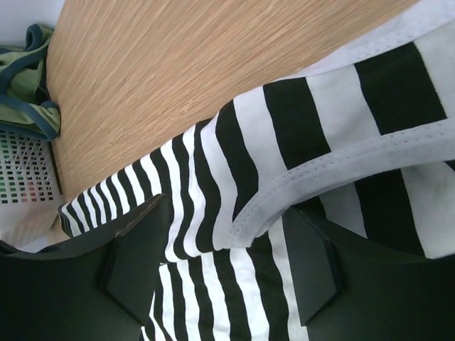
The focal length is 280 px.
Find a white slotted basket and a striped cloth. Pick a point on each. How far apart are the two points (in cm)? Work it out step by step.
White slotted basket: pixel (30, 195), depth ≈ 47.4 cm
Striped cloth: pixel (352, 141), depth ≈ 11.4 cm
Gap in the image plane ≈ 39.6 cm
Depth gap = 47.4 - 11.4 = 36.0 cm
Straight-line distance = sqrt(gap in the image plane^2 + depth gap^2) = sqrt(39.6^2 + 36.0^2) = 53.5 cm
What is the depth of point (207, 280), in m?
0.21
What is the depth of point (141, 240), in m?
0.11
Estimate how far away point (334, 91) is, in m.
0.12
